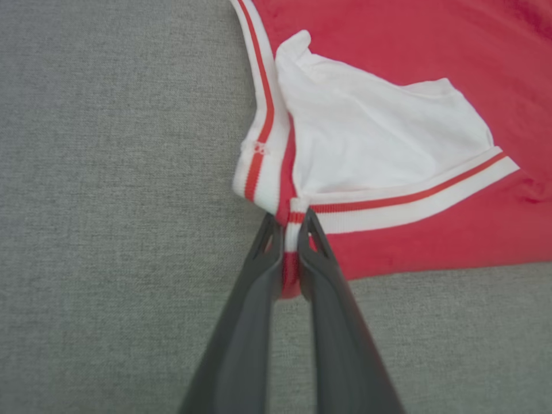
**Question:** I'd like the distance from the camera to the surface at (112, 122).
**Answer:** Approximately 15cm.

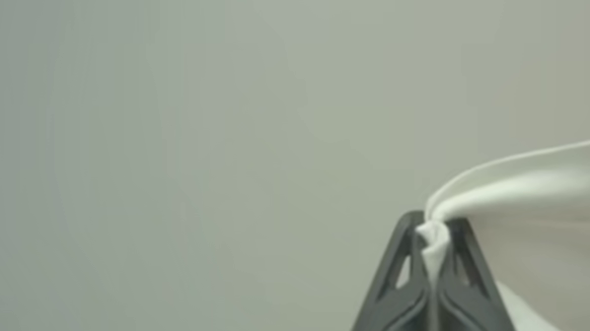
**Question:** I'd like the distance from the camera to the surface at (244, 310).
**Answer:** Approximately 37cm.

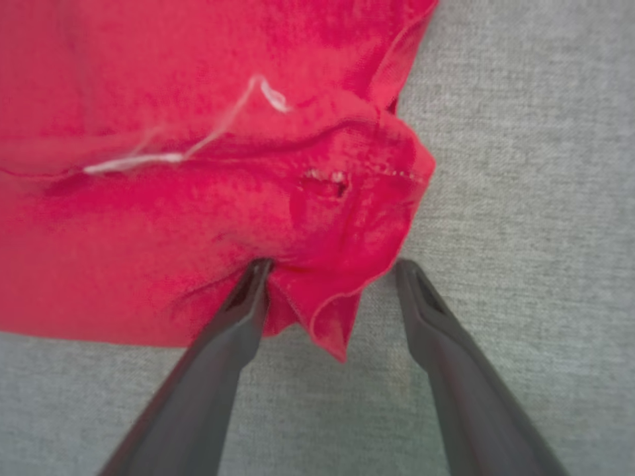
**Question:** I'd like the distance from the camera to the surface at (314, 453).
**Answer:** Approximately 11cm.

